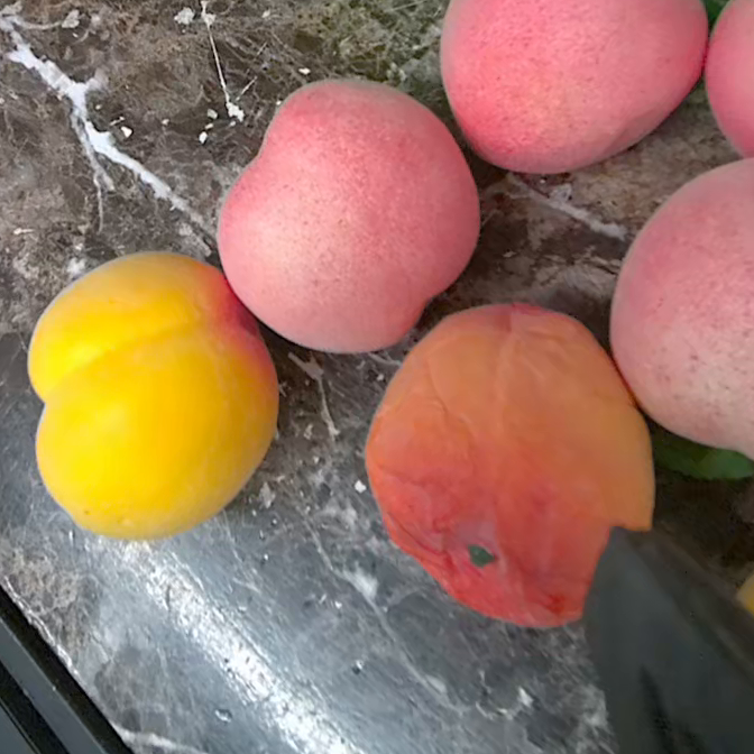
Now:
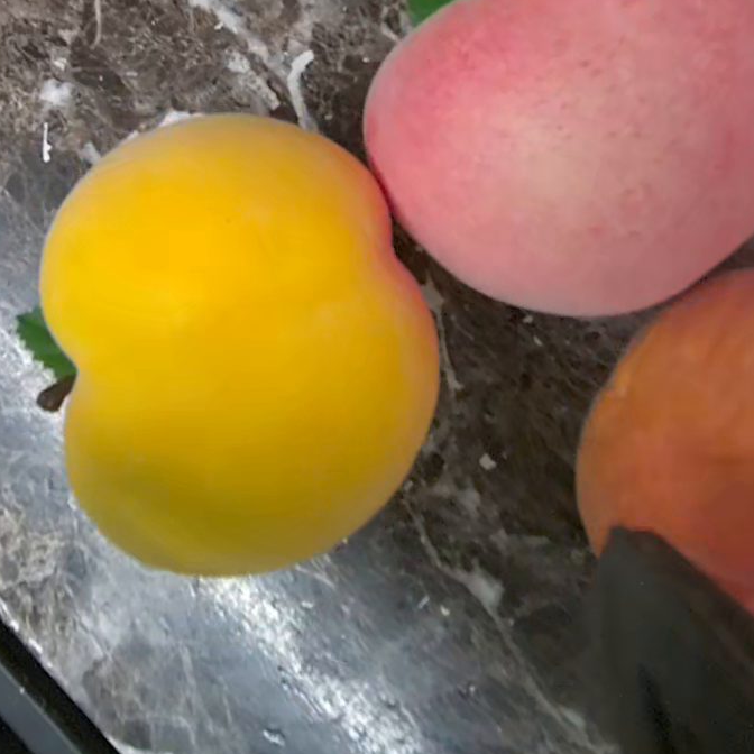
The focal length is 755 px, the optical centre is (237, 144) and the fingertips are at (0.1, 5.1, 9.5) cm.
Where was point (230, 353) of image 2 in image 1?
[110, 375]
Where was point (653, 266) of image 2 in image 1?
[360, 302]
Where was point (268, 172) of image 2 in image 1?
[143, 277]
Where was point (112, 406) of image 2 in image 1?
[54, 418]
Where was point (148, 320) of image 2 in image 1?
[71, 363]
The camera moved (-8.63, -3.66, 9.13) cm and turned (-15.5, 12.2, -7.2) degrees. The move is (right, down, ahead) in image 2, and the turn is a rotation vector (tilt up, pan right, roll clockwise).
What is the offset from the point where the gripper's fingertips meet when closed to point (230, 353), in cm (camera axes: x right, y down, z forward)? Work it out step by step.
Match in image 1: (110, 375)
Lens distortion: small
Without the rotation = (110, 375) rotated by (15.5, -12.2, 7.2) degrees = (-72, 143)
Shift in x = -72 − 230 = -302 px
Pixels from centre = -72 − 237 = -309 px
Depth = (focal length × move right − pixels from centre × move ahead) / shift = (755 × (-8.63) − (-309) × 9.13) / (-302) = (-6515.65 − (-2821.17)) / (-302) = -3694.48 / (-302) = 12.2 cm
Right of the camera ≈ -0.1 cm
Down from the camera ≈ 3.2 cm
Offset = (right, down, depth) − fingertips = (-0.1, 3.2, 12.2) − (0.1, 5.1, 9.5) = (-0.2, -1.9, 2.7) cm
Between the fingers? no
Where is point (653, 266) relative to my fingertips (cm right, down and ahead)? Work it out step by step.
Match in image 1: (360, 302)
Lens distortion: small
Without the rotation = (360, 302) rotated by (15.5, -12.2, 7.2) degrees = (189, 98)
Shift in x = 189 − 653 = -464 px
Pixels from centre = 189 − 237 = -48 px
Depth = (focal length × move right − pixels from centre × move ahead) / shift = (755 × (-8.63) − (-48) × 9.13) / (-464) = (-6515.65 − (-438.24)) / (-464) = -6077.41 / (-464) = 13.1 cm
Right of the camera = (x − centre x) × depth / focal length = (653 − 237) × 13.1 / 755 = 7.2 cm
Down from the camera = (y − centre y) × depth / focal length = (266 − 144) × 13.1 / 755 = 2.1 cm
Offset = (right, down, depth) − fingertips = (7.2, 2.1, 13.1) − (0.1, 5.1, 9.5) = (7.1, -3.0, 3.6) cm
Between the fingers? no
